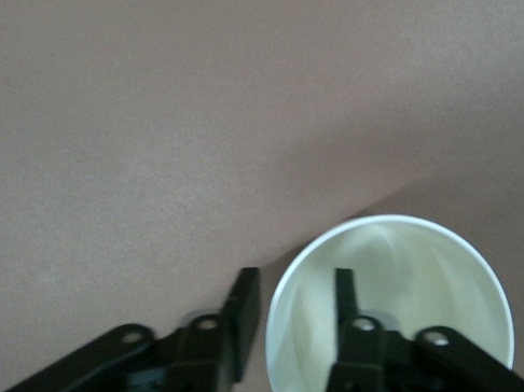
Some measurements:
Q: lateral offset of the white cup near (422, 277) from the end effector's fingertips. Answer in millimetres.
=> To be in line with the white cup near (422, 277), the fingertips should slide 59 millimetres right.
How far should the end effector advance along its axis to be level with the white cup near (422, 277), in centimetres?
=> Depth-wise, along the approach, the white cup near (422, 277) lies in front of the fingers by 3.7 centimetres.
